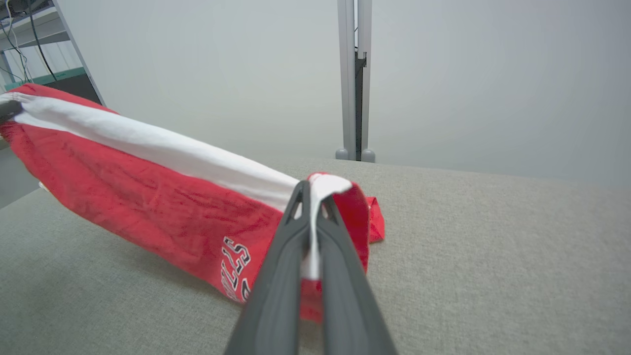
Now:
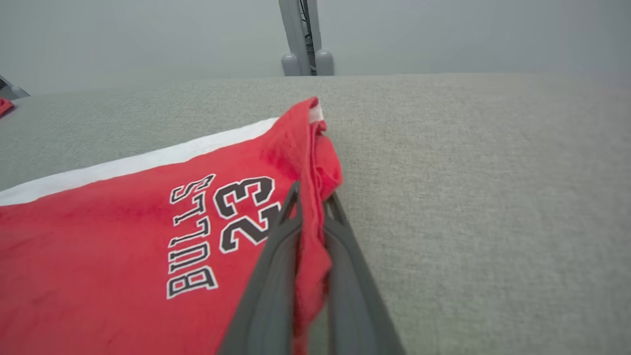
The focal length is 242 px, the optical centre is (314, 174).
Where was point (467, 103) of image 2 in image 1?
[470, 186]
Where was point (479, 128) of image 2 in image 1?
[477, 199]
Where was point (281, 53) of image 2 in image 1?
[336, 148]
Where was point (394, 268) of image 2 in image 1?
[425, 256]
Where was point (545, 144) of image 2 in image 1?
[518, 211]
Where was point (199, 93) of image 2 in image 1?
[297, 162]
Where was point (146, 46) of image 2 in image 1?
[240, 130]
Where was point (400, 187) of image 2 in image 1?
[428, 221]
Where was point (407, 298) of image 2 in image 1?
[432, 269]
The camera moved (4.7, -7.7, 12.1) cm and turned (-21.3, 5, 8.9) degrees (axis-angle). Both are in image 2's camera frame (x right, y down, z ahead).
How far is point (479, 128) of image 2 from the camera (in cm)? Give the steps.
In image 1: (477, 199)
Lens distortion: small
With the camera's turn undone = (477, 199) rotated by (21.3, -5, -8.9) degrees = (450, 84)
Shift in y = 84 - 128 = -44 px
Pixels from centre = 84 - 174 = -90 px
Depth = (focal length * move down - pixels from centre * move ahead) / shift = (242 * (-7.7) - (-90) * 12.1) / (-44) = (-1863.4 - (-1089)) / (-44) = -774.4 / (-44) = 17.6 cm
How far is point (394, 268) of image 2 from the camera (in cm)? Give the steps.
In image 1: (425, 256)
Lens distortion: small
With the camera's turn undone = (425, 256) rotated by (21.3, -5, -8.9) degrees = (400, 147)
Shift in y = 147 - 268 = -121 px
Pixels from centre = 147 - 174 = -27 px
Depth = (focal length * move down - pixels from centre * move ahead) / shift = (242 * (-7.7) - (-27) * 12.1) / (-121) = (-1863.4 - (-326.7)) / (-121) = -1536.7 / (-121) = 12.7 cm
